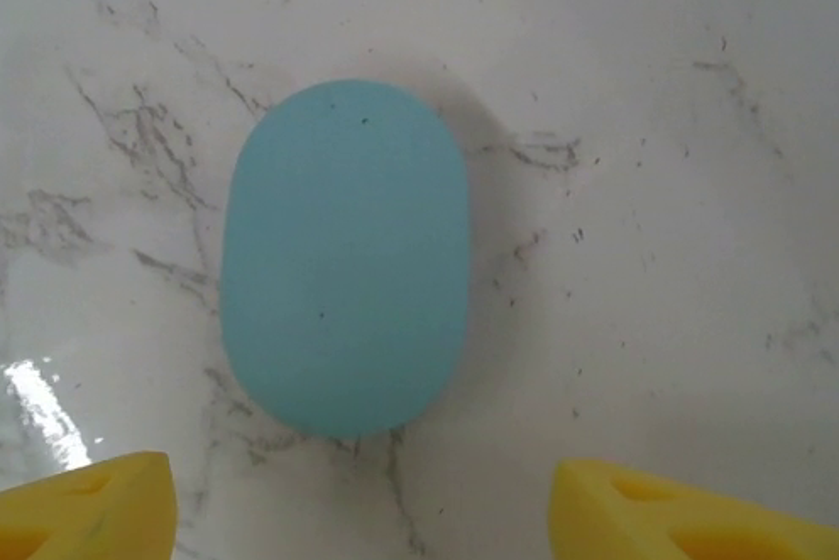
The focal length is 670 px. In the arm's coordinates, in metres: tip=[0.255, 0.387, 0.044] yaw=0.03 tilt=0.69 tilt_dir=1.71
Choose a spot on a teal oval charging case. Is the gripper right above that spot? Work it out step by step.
Teal oval charging case: at (345, 258)
Going straight down, the gripper lands at: (377, 462)
Offset right in the picture ≈ -0.003 m
Offset up in the picture ≈ 0.035 m
Picture right, in the arm's axes = (cos(yaw), sin(yaw)) = (cos(0.03), sin(0.03)) = (1.000, 0.030)
Picture up, in the arm's axes = (-sin(yaw), cos(yaw)) = (-0.030, 1.000)
Move = offset right × picture right + offset up × picture up = -0.003 × (1.000, 0.030) + 0.035 × (-0.030, 1.000) = (-0.004, 0.035) m
New position = tip + move = (0.255, 0.387) + (-0.004, 0.035) = (0.251, 0.422) m
Distance to move = √((-0.004)² + 0.035²) = 0.035 m
Lined up (within 0.02 m)? 0.035 ≥ 0.02, so no
